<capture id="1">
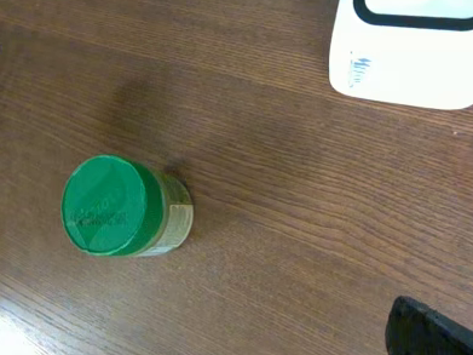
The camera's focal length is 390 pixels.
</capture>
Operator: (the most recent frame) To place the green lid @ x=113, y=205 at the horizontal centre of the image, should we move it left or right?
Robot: Right.
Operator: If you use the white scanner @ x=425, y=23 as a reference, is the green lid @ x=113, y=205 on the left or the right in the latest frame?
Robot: Left.
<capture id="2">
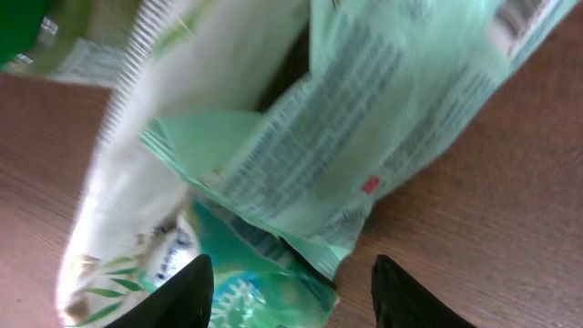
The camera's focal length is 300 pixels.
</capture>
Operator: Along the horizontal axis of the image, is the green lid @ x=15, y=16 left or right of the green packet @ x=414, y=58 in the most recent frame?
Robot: Left.
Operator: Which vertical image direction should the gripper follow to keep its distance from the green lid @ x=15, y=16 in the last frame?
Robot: Down.
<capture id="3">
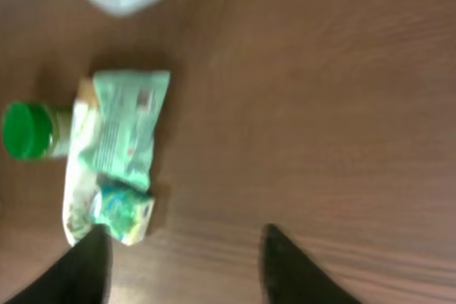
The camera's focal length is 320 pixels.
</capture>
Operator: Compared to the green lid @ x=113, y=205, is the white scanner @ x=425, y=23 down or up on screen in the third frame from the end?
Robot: Up.
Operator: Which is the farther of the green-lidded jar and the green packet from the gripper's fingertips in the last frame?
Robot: The green-lidded jar.
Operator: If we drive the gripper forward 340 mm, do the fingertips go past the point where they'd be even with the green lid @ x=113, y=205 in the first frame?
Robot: Yep.
